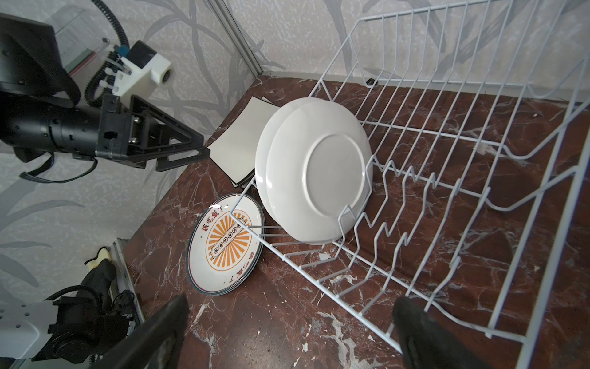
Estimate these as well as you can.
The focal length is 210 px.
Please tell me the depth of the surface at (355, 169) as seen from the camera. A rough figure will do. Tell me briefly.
31 centimetres, roughly.
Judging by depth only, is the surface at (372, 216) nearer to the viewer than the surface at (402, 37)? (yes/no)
yes
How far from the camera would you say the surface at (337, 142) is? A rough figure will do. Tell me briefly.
Roughly 29 centimetres.
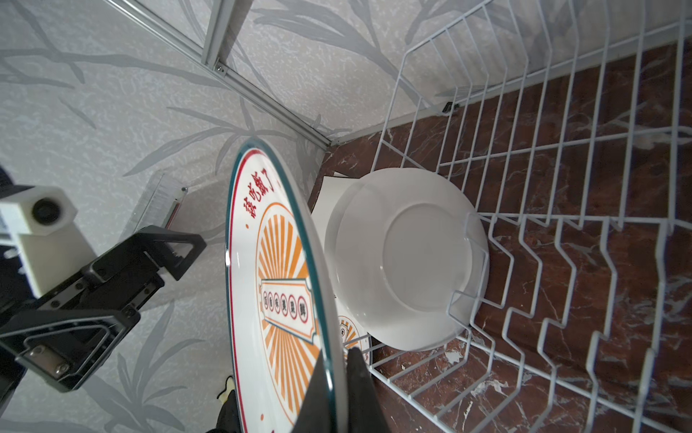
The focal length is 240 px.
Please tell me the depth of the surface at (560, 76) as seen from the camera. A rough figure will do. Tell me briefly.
32 centimetres, roughly.
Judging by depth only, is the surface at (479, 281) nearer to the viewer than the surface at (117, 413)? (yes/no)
yes
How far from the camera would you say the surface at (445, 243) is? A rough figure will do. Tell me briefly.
Roughly 28 centimetres.
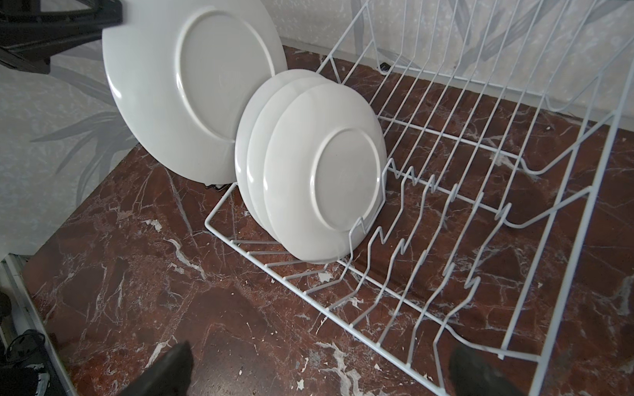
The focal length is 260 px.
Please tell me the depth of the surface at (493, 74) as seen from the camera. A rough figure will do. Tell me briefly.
44 centimetres, roughly.
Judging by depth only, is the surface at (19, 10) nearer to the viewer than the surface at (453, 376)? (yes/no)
no
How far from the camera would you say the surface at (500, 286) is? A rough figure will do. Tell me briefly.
Roughly 30 centimetres.
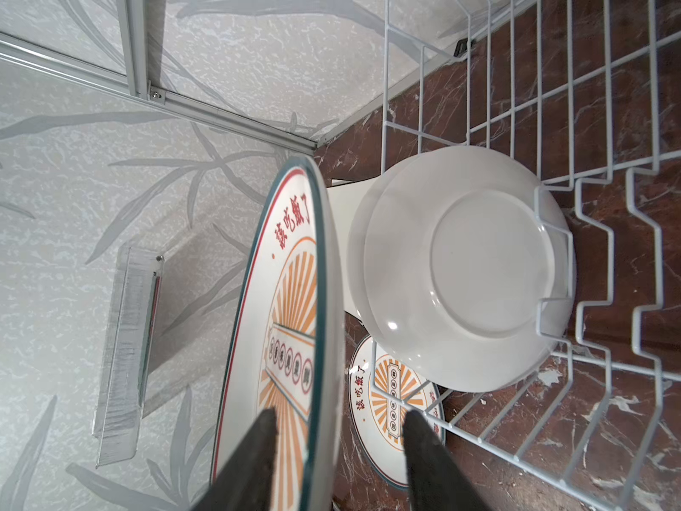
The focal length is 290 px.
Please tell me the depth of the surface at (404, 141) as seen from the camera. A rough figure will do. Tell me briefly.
47 centimetres, roughly.
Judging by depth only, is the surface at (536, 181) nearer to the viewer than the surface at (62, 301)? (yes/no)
yes
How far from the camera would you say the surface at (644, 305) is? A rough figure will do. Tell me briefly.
Roughly 23 centimetres.
